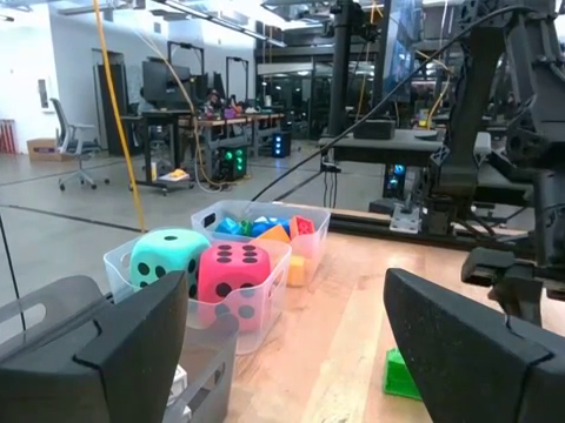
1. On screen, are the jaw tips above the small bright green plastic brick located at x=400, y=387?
Yes.
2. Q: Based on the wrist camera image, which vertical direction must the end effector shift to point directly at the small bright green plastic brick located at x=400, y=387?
Down.
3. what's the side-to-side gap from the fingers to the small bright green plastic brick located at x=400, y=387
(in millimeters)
130 mm to the right.
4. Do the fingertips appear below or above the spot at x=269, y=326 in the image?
Above.
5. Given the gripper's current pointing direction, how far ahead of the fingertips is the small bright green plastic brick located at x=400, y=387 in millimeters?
177 mm.
